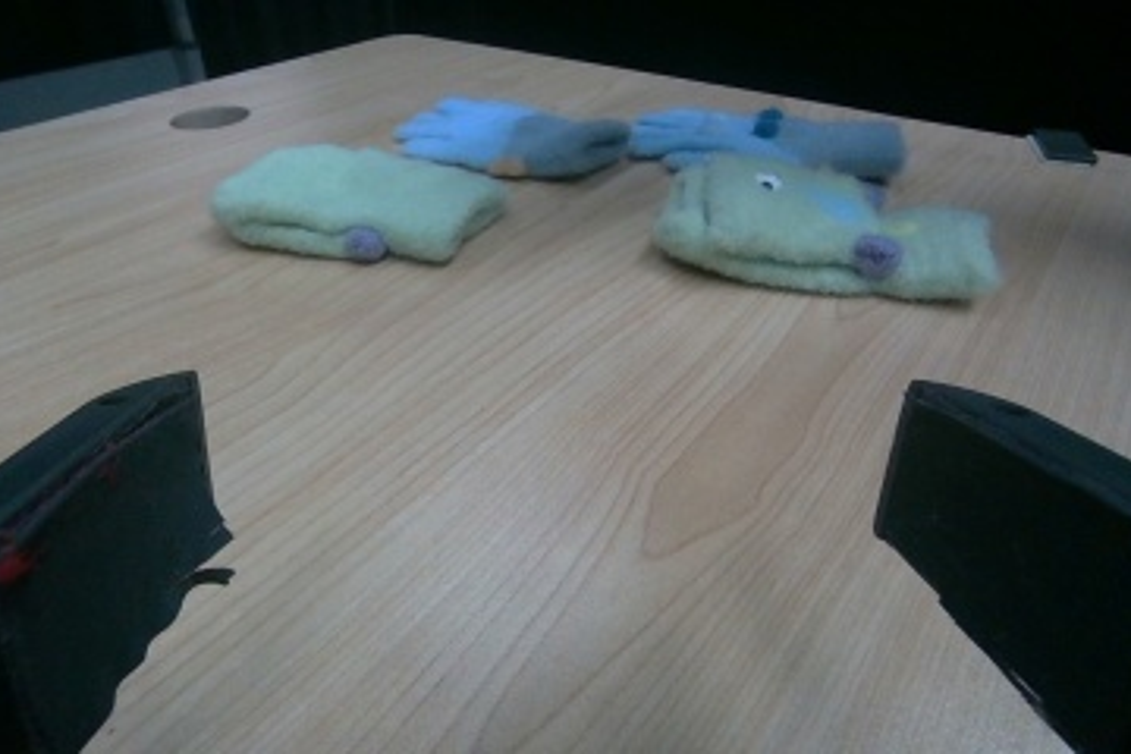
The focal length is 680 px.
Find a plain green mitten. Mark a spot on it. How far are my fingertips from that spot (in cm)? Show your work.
Where the fingertips would meet: pixel (538, 422), depth ~ 11.4 cm
Plain green mitten: pixel (340, 202), depth ~ 27.5 cm
Forward = object depth - fingertip depth = 27.5 - 11.4 = 16.1 cm
Right of the fingertips ~ -6.6 cm
Down from the fingertips ~ -7.8 cm
Distance = sqrt(forward**2 + right**2 + down**2) = sqrt(16.1**2 + (-6.6)**2 + (-7.8)**2) = 19.1 cm
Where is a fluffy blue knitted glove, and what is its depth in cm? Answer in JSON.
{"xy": [507, 139], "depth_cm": 35.1}
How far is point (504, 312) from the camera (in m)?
0.241
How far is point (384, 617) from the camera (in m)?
0.146
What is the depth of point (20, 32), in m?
1.451
